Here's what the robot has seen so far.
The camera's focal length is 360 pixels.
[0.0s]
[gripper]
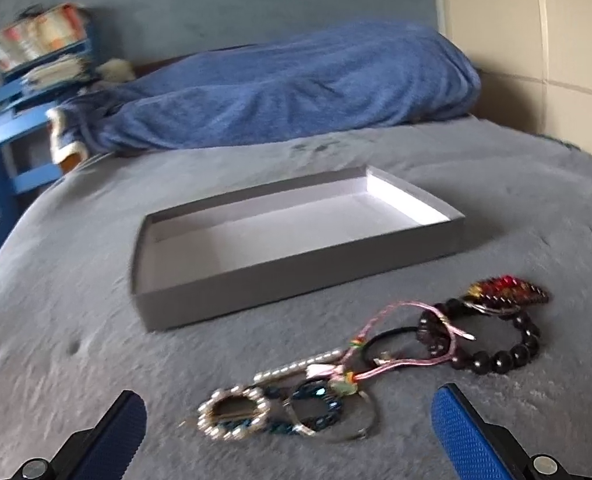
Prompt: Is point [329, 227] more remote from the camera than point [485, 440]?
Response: yes

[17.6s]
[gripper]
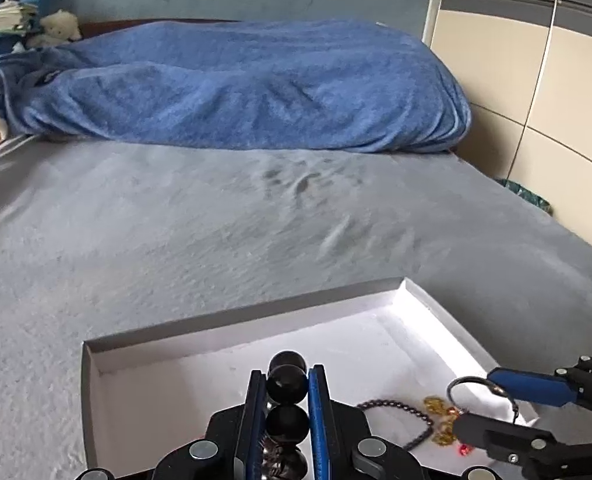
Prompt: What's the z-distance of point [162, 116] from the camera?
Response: It's 30.7 inches away.

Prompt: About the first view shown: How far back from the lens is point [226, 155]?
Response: 31.5 inches, roughly.

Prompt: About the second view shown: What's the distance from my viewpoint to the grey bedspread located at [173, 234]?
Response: It's about 16.5 inches away.

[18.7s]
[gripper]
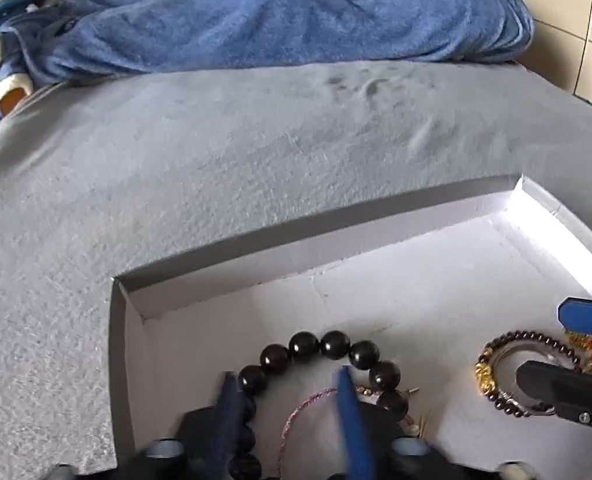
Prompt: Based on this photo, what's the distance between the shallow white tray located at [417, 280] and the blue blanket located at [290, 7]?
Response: It comes to 28.9 inches.

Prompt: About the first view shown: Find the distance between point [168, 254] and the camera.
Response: 14.8 inches.

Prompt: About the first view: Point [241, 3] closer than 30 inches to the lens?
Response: no

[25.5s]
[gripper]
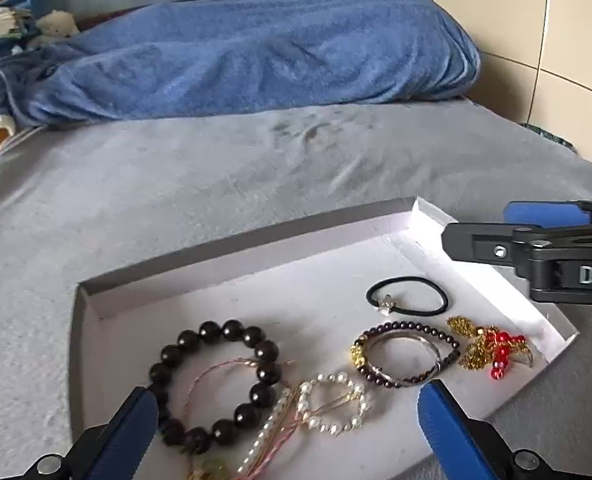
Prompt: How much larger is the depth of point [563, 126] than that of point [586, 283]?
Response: 39.6 inches.

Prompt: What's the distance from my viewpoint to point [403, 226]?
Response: Point [403, 226] sits about 12.8 inches away.

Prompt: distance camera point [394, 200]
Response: Its depth is about 12.2 inches.

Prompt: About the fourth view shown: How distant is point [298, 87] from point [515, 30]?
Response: Close to 46.4 inches.

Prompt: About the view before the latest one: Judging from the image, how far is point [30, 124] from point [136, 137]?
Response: About 10.3 inches apart.

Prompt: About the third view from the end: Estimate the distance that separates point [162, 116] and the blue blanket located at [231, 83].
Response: Somewhere around 7.3 inches.

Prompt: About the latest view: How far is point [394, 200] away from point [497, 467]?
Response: Around 10.5 inches, point to point.

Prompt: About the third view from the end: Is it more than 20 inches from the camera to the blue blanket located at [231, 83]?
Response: yes

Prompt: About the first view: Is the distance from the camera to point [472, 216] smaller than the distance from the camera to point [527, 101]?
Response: yes

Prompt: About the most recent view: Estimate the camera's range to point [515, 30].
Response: I'd say 46.5 inches.

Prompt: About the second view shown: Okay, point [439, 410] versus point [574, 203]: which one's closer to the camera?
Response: Point [439, 410] is nearer the lens.

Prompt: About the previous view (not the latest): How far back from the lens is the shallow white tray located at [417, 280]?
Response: Maybe 8.0 inches.

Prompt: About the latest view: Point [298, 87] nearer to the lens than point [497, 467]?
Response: no

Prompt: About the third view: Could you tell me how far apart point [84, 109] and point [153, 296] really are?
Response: It's about 20.5 inches.

